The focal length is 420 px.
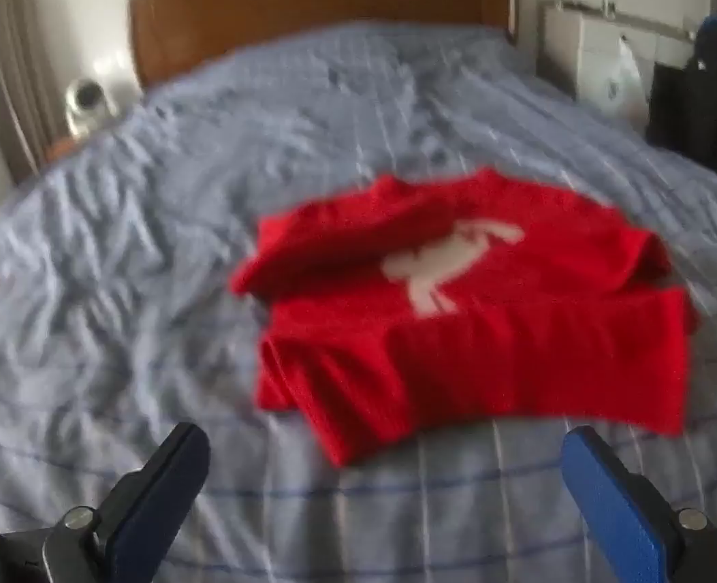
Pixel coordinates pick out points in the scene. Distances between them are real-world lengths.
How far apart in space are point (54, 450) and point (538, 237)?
471mm

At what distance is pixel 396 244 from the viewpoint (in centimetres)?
37.4

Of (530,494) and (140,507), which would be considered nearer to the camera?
(140,507)

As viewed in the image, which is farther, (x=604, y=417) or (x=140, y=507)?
(x=604, y=417)

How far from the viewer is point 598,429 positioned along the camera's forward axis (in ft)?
0.664

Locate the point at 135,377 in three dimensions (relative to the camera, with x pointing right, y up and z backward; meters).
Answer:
(-0.199, -0.074, -0.328)

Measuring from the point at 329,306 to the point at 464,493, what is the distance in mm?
186

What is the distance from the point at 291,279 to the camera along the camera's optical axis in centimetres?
36.9

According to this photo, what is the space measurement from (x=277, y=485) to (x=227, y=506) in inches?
1.35

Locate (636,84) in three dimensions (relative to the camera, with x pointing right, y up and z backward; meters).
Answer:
(1.071, 0.832, -1.225)

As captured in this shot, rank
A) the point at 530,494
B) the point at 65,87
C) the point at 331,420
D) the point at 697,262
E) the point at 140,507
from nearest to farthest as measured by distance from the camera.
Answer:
1. the point at 140,507
2. the point at 530,494
3. the point at 331,420
4. the point at 697,262
5. the point at 65,87

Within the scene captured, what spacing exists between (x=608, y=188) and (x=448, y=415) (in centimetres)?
39.0

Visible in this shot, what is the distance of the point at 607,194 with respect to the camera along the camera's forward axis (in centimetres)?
43.1

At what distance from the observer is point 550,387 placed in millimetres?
218

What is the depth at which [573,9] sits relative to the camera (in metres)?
1.408

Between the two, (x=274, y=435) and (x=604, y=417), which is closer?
(x=604, y=417)

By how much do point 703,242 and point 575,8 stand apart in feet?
5.819

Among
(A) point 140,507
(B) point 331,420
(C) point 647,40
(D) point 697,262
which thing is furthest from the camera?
(C) point 647,40

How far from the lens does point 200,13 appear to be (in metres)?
1.474

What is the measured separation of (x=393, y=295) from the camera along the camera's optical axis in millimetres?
330

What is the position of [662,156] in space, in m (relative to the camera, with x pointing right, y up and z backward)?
(0.435, 0.202, -0.466)

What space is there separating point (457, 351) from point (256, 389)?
0.464ft

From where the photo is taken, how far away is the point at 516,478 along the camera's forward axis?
19.6cm
